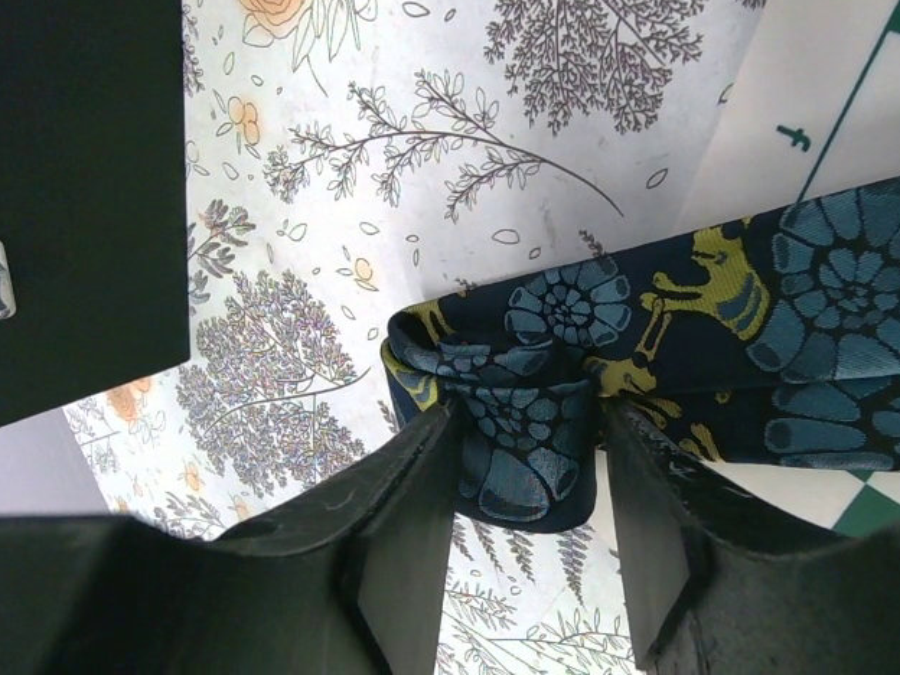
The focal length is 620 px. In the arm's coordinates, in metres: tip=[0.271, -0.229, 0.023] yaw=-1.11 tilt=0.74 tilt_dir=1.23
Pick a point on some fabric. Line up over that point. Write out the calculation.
Fabric: pixel (814, 339)
Going straight down, the gripper lands at: (534, 413)
Gap right in the picture ≈ 0.058 m
Gap up in the picture ≈ 0.030 m
Picture right, in the arm's axes = (cos(yaw), sin(yaw)) = (cos(-1.11), sin(-1.11)) = (0.445, -0.896)
Picture up, in the arm's axes = (-sin(yaw), cos(yaw)) = (0.896, 0.445)
Move = gap right * picture right + gap up * picture up = 0.058 * (0.445, -0.896) + 0.030 * (0.896, 0.445) = (0.053, -0.039) m
New position = tip + move = (0.271, -0.229) + (0.053, -0.039) = (0.324, -0.268) m
Distance to move = sqrt(0.053^2 + (-0.039)^2) = 0.066 m
Already lined up (within 0.02 m)? 0.066 >= 0.02, so no
